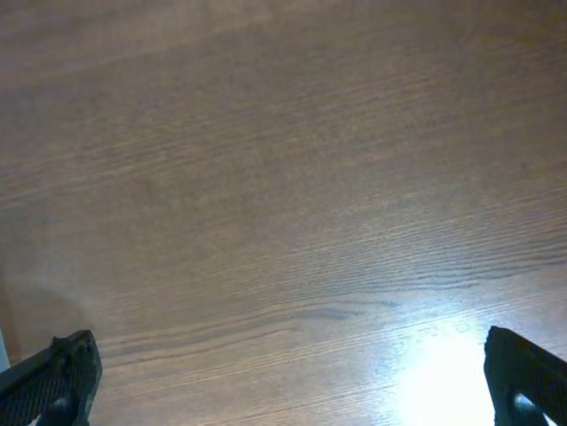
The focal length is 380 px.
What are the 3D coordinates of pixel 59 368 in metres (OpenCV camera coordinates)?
(-0.048, 0.033, 0.082)

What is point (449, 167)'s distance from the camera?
0.34 meters

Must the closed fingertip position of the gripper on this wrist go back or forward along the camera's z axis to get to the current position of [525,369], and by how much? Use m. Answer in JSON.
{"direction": "back", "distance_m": 0.018}

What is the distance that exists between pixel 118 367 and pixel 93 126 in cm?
21.9

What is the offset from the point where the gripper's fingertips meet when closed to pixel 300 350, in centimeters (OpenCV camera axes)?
(1.6, 9.1, 25.3)

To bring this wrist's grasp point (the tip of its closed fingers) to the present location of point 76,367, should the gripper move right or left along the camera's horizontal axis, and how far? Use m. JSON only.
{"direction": "left", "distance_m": 0.047}

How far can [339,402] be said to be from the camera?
1.153 ft

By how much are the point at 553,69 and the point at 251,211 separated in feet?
0.96

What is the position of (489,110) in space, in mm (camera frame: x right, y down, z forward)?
(181, -90, 335)

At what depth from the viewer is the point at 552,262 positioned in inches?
13.52

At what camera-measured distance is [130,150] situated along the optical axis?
1.104 feet

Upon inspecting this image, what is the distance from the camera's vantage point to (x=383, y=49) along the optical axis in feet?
1.09

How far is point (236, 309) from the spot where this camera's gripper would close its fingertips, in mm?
260

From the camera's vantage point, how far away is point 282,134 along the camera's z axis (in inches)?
13.22

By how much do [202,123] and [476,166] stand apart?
9.63 inches

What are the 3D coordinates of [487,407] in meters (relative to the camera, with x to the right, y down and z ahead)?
(0.188, 0.180, 0.352)

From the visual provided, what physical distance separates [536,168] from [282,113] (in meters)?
0.23

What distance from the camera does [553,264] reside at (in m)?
0.34

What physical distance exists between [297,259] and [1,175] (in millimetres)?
274

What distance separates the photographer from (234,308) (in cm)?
34.6

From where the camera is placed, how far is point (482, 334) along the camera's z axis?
1.140 feet

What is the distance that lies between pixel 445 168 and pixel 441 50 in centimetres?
10.3
